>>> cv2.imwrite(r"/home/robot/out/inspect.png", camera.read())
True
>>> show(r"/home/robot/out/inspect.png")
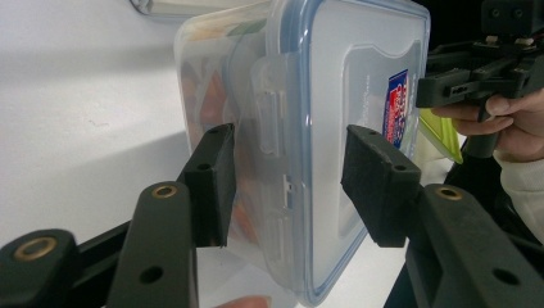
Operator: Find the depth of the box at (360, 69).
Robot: 15 cm
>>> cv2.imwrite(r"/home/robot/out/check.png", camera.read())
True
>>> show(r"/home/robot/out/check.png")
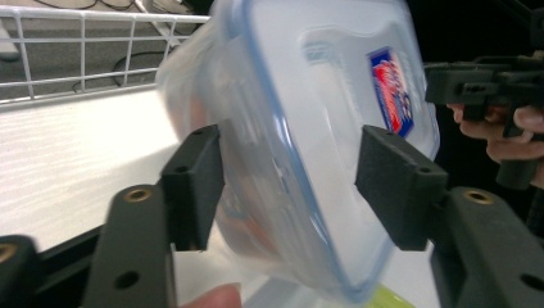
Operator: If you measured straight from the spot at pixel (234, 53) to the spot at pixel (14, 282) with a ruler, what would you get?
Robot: 9 cm
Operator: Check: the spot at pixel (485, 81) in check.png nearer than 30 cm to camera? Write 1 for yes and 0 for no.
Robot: 1
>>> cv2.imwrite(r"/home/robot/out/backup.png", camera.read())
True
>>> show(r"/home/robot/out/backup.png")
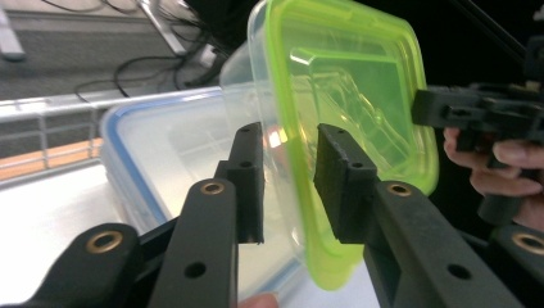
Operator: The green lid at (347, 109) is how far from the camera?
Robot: 19 cm
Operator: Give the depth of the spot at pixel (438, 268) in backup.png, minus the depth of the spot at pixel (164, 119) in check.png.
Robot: -39 cm
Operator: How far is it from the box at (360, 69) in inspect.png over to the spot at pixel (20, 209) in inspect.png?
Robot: 17 cm
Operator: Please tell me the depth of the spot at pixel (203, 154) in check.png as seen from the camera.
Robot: 9 cm
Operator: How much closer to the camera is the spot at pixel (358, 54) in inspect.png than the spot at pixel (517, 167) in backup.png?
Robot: 5 cm
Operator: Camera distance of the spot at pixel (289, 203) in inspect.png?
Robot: 11 cm
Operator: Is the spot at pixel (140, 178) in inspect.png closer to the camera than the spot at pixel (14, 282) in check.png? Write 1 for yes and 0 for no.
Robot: 0
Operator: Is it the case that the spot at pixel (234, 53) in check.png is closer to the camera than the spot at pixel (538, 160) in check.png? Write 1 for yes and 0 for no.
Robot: 1
